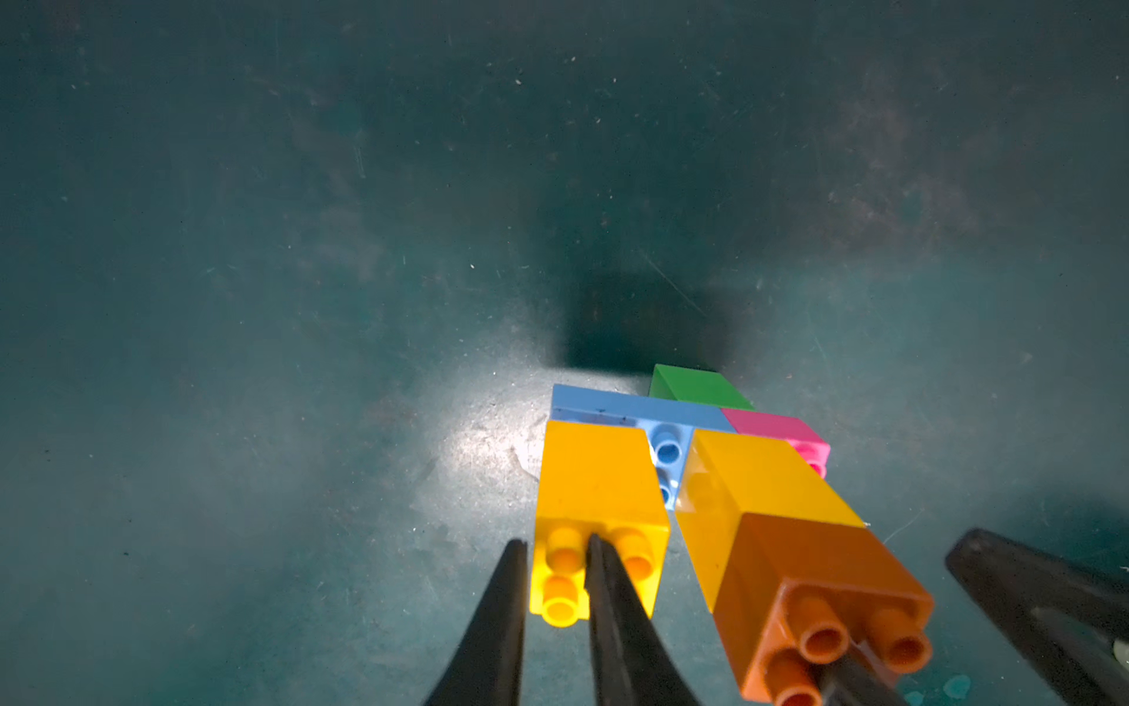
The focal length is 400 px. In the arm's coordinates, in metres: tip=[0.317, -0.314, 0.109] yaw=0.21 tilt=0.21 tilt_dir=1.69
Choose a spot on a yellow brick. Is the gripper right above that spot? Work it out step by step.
Yellow brick: at (595, 470)
Going straight down, the gripper lands at: (559, 569)
Offset right in the picture ≈ 0.010 m
Offset up in the picture ≈ 0.016 m
Picture right, in the arm's axes = (cos(yaw), sin(yaw)) = (cos(0.21), sin(0.21)) = (0.978, 0.208)
Picture up, in the arm's axes = (-sin(yaw), cos(yaw)) = (-0.208, 0.978)
Move = offset right * picture right + offset up * picture up = 0.010 * (0.978, 0.208) + 0.016 * (-0.208, 0.978) = (0.006, 0.018) m
Target = tip + move = (0.317, -0.314) + (0.006, 0.018) = (0.323, -0.296) m
Distance to move = sqrt(0.006^2 + 0.018^2) = 0.019 m
Lined up (within 0.02 m)? 0.019 < 0.02, so yes
